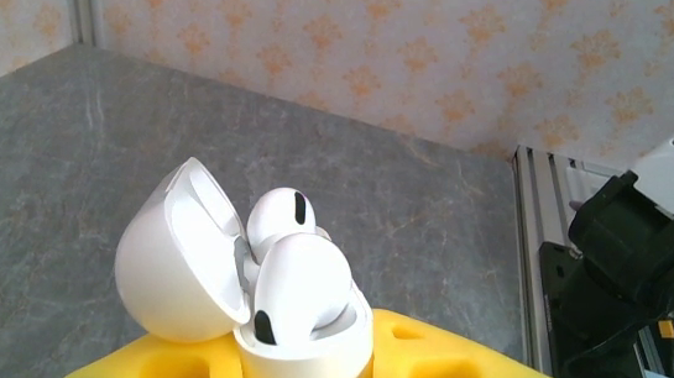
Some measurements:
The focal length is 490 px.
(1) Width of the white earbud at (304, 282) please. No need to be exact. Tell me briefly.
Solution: Around 14 millimetres across.
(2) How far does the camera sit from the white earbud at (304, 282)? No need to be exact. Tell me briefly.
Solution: Close to 72 millimetres.
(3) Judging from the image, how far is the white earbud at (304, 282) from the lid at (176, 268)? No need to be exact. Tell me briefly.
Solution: Best guess: 20 millimetres.
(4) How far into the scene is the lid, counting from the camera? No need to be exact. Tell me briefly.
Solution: That's 62 millimetres.
